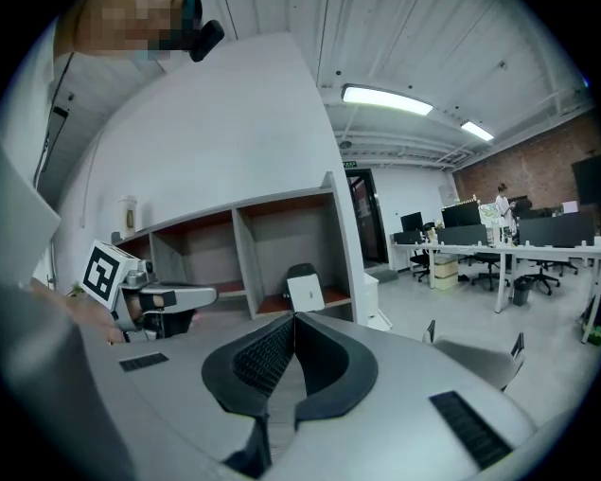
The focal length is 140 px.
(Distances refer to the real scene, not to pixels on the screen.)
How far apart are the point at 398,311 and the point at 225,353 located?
7.480 feet

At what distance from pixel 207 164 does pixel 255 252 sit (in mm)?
397

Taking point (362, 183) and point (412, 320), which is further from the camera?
point (362, 183)

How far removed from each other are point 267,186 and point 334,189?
24.2 cm

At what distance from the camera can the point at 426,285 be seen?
6.722ft

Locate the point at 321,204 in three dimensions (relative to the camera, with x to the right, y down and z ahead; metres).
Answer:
(0.064, -0.113, 0.431)

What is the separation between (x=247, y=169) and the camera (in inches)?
18.22

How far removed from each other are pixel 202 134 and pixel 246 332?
2.439 ft

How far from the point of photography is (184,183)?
0.454 m

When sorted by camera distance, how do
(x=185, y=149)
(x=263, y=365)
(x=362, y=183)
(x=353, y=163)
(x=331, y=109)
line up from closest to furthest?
(x=263, y=365) < (x=185, y=149) < (x=331, y=109) < (x=353, y=163) < (x=362, y=183)

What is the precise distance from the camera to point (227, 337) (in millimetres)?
66

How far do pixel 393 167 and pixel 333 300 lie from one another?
397.1 cm

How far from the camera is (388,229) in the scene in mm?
2940

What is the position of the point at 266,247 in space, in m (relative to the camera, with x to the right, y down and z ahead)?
(-0.111, 0.023, 0.457)

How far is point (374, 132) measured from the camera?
1955 millimetres

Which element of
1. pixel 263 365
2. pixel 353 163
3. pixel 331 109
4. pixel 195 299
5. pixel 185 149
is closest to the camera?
pixel 263 365

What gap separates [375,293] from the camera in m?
0.872

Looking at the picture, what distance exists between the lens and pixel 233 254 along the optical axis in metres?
0.460

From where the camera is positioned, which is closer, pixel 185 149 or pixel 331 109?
pixel 185 149

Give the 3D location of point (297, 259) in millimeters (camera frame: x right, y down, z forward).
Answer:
(-9, 63, 461)

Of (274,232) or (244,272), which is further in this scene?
(274,232)

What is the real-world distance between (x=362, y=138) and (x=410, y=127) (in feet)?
3.129

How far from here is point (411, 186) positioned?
2959mm
